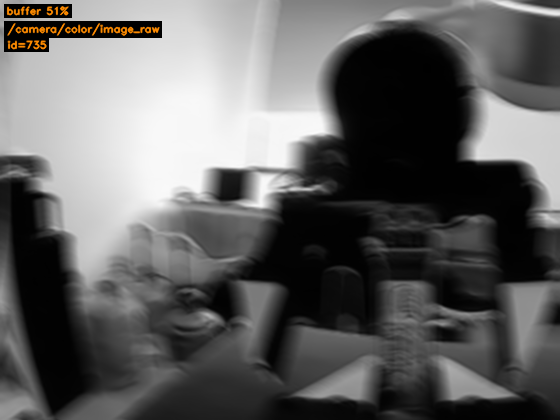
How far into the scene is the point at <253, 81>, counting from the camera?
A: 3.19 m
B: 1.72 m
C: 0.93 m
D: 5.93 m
A
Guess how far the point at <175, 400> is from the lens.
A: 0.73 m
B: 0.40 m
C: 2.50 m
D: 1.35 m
B
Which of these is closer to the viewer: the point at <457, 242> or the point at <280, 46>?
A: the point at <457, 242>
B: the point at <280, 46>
A
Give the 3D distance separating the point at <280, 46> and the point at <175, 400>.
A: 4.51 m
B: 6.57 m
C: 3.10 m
C
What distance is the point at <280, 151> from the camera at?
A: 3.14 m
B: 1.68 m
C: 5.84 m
A
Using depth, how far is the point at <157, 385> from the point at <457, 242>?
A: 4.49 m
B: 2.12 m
B
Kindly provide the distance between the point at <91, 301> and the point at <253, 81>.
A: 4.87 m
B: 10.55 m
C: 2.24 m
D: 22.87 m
C
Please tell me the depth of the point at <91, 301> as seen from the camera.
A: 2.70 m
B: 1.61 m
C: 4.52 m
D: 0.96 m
B
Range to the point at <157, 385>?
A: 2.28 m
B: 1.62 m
B
